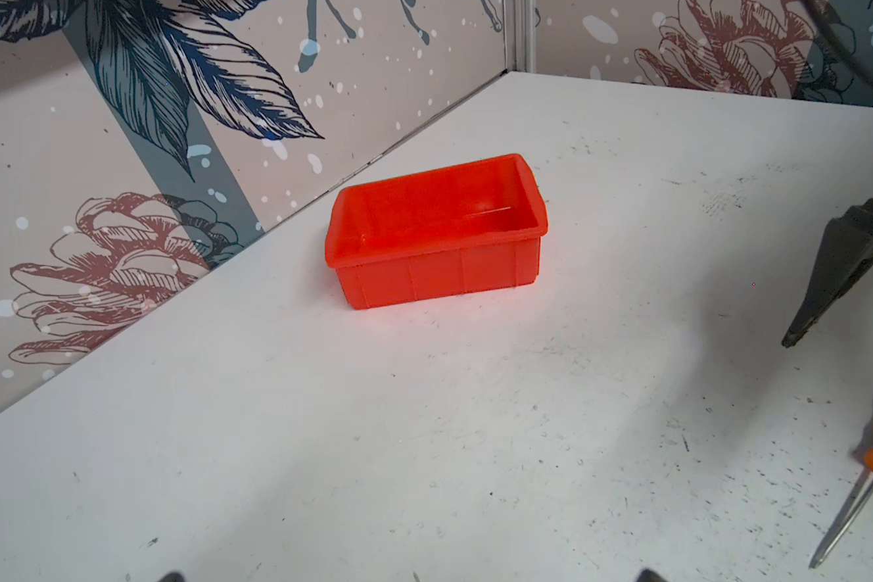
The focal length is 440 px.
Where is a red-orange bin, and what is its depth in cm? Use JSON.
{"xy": [467, 216], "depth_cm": 49.7}
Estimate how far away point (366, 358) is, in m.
0.393
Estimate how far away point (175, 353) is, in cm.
45.0
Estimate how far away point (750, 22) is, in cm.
57.4
